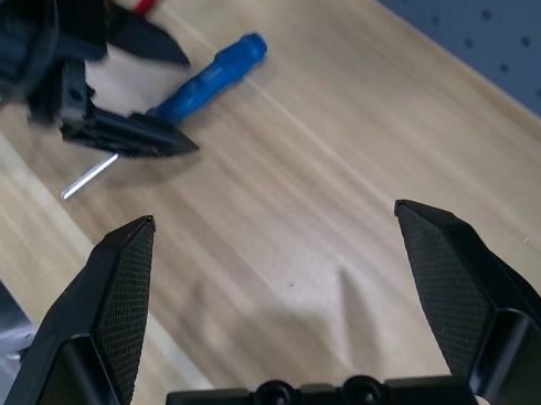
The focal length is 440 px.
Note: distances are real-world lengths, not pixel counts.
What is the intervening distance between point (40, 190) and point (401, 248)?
0.725 feet

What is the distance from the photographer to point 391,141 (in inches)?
10.18

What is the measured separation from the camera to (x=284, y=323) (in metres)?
0.238

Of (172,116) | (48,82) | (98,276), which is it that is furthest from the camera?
(172,116)

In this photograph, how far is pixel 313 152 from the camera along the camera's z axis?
26.1 centimetres

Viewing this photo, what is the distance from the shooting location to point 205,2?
11.57 inches

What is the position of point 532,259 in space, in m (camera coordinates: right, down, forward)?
(0.140, 0.031, 0.237)

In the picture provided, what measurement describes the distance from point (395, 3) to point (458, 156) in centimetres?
10.5

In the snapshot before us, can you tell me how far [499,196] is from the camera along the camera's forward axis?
246mm

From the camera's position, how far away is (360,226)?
248 mm

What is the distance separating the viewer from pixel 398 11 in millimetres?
277

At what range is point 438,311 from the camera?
105 millimetres

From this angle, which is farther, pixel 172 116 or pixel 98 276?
pixel 172 116

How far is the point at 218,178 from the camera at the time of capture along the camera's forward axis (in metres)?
0.260

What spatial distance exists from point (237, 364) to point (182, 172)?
0.378ft

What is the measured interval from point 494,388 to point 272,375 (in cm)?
16.0

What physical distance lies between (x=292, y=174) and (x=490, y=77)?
131 mm

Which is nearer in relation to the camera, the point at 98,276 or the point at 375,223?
the point at 98,276

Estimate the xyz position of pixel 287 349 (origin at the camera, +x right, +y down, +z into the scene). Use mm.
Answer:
(9, 79, 235)

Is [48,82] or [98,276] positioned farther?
[48,82]

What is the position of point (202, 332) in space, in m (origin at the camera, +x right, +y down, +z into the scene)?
(-0.037, 0.072, 0.239)

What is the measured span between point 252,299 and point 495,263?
0.165m

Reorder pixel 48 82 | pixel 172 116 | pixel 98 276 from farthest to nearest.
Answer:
pixel 172 116 > pixel 48 82 > pixel 98 276
